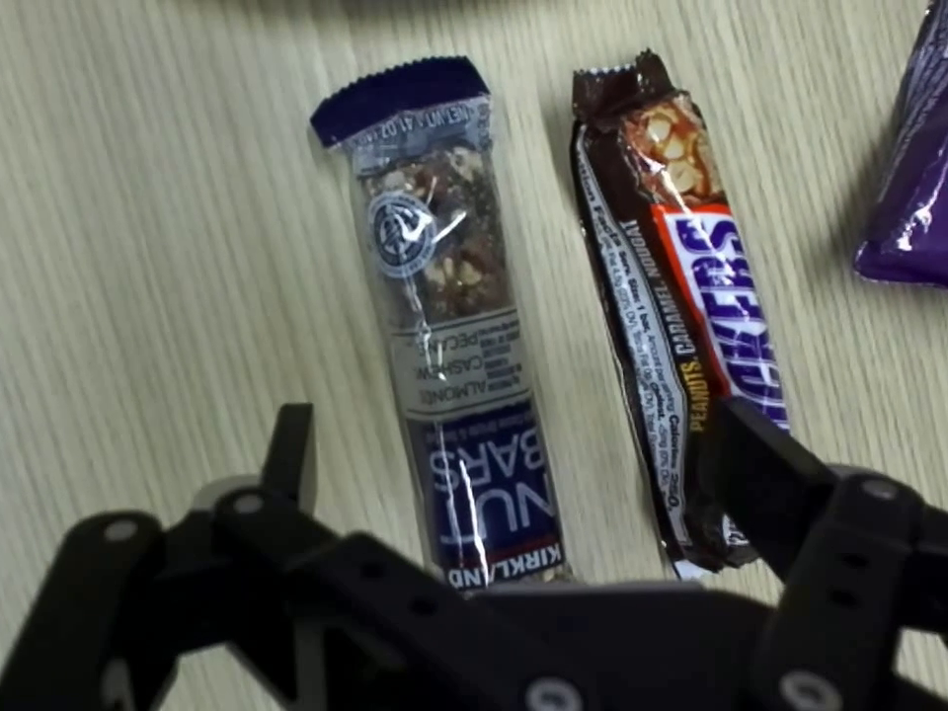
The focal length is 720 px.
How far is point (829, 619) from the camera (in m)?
0.078
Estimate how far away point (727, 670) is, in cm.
8.0
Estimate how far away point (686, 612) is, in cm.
8.9
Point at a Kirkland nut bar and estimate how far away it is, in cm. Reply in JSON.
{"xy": [461, 356], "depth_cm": 17.6}
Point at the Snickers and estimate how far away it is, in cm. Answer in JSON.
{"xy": [683, 326], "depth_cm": 18.3}
